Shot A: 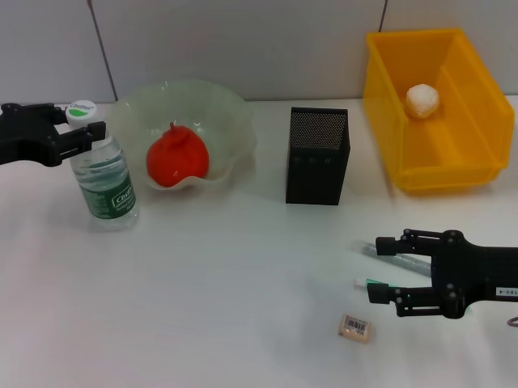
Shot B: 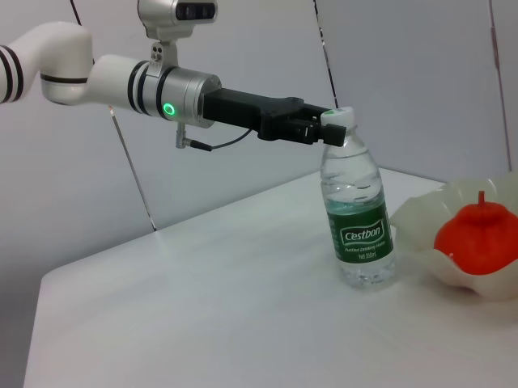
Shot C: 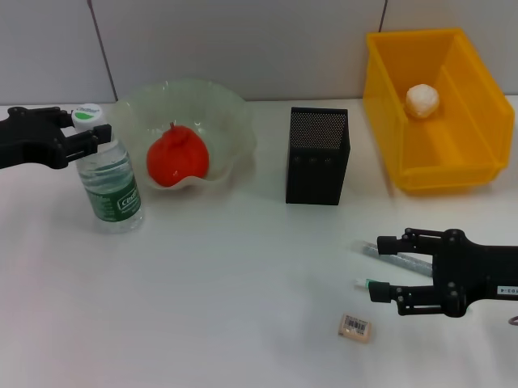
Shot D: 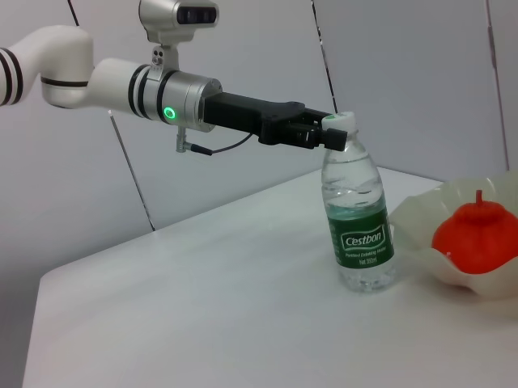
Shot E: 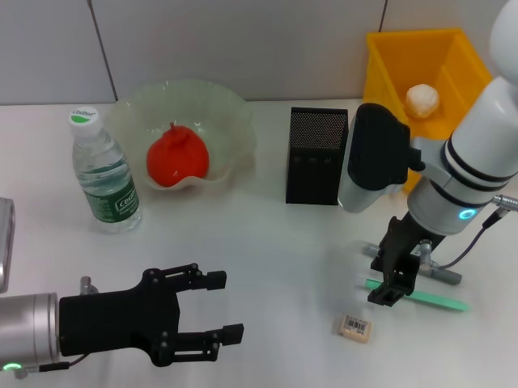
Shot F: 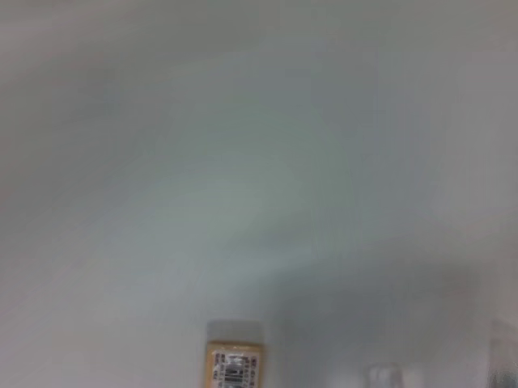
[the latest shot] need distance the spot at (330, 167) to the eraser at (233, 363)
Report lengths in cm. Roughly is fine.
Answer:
My estimate is 9 cm.
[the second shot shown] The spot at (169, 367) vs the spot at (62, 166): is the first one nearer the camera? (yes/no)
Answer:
Yes
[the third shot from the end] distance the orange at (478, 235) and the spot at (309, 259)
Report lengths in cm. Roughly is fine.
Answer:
About 22 cm apart.
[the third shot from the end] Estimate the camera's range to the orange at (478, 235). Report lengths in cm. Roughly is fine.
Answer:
Close to 45 cm.
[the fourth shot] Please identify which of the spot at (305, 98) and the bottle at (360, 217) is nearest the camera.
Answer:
The bottle at (360, 217), by the look of it.
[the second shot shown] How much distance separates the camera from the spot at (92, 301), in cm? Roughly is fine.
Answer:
I'd say 68 cm.
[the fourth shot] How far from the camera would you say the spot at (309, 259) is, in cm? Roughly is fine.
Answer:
The camera is 62 cm from the spot at (309, 259).
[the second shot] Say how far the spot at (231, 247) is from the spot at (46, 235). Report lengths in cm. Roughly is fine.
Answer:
~34 cm
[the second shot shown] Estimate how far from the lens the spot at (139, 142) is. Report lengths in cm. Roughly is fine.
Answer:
I'd say 86 cm.
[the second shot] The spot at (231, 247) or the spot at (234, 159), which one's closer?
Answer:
The spot at (231, 247).
